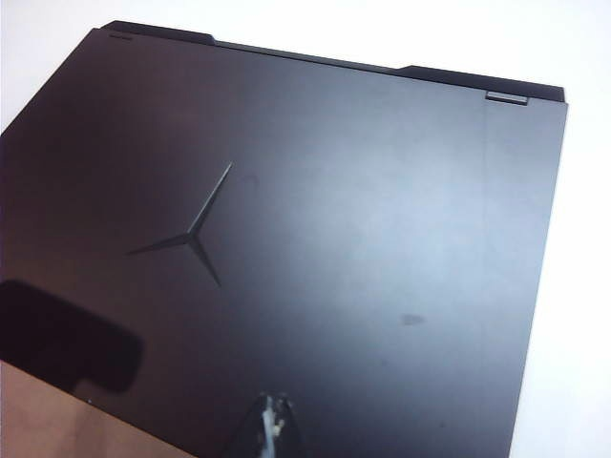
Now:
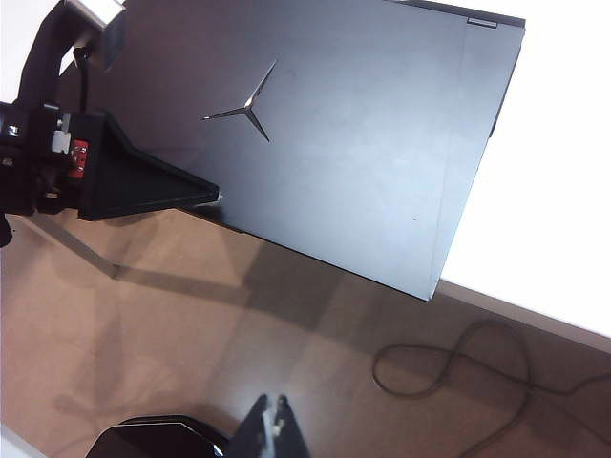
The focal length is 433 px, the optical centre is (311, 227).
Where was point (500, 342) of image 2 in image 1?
hidden
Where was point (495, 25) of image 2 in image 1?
[525, 100]
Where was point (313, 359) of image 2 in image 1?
hidden
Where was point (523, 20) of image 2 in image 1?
[561, 89]
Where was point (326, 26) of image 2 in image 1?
[297, 110]
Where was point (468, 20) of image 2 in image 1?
[487, 95]
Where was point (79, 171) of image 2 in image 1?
out of view
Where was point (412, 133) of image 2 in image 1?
[425, 270]
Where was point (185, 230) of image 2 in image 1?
hidden
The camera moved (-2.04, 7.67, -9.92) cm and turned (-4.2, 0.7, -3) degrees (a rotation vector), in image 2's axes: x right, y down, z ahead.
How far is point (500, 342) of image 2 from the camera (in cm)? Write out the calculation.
Match in image 1: hidden, so can't triangulate
Depth ≈ 97.9 cm
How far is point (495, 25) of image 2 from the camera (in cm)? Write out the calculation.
Match in image 1: (525, 100)
Lens distortion: small
Without the rotation = (525, 100) rotated by (4.2, -0.7, 3) degrees = (531, 77)
Disparity in y = 77 - 25 = 52 px
Pixels from centre = 77 - 227 = -150 px
Depth = (focal length * move down - pixels from centre * move ahead) / disparity = (433 * 7.67 - (-150) * (-9.92)) / 52 = (3321.11 - 1488) / 52 = 1833.11 / 52 = 35.3 cm
